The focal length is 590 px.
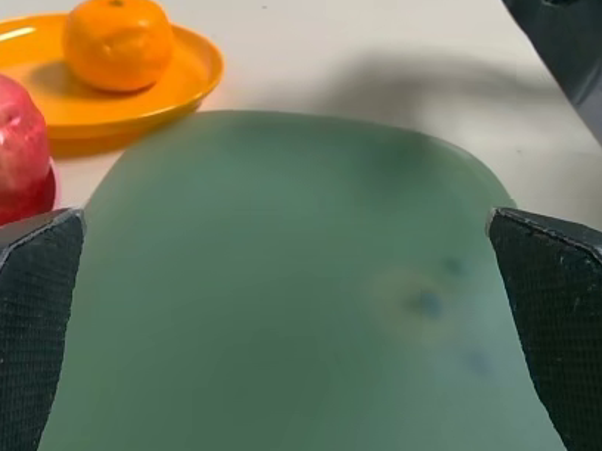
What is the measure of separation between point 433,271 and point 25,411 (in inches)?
8.86

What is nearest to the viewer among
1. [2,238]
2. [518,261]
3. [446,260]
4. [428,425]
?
[2,238]

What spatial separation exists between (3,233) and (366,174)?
27.8 centimetres

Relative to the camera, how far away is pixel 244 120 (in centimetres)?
38.3

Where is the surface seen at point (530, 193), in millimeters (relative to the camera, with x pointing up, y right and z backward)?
(18, 124, -331)

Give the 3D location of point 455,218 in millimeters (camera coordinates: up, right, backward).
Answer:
(4, 78, -311)

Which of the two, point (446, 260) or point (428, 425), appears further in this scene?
point (446, 260)

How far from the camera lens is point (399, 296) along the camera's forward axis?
264 millimetres

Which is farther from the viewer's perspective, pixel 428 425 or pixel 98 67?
pixel 98 67

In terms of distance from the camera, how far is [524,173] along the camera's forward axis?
0.348m

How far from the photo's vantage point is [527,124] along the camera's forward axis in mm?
398

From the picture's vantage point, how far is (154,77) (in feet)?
1.234

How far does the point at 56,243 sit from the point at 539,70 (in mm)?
489

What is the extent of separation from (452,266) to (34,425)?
0.229 metres

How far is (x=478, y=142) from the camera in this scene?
378mm

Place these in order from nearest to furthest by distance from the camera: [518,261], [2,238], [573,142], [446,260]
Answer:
[2,238], [518,261], [446,260], [573,142]

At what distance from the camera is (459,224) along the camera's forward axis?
308 mm

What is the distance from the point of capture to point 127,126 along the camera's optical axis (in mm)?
322

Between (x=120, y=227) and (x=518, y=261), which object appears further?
(x=120, y=227)

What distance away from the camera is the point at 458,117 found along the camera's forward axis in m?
0.404

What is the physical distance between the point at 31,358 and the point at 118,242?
196 mm

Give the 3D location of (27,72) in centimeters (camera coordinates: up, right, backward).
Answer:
(10.7, -19.2, -38.5)
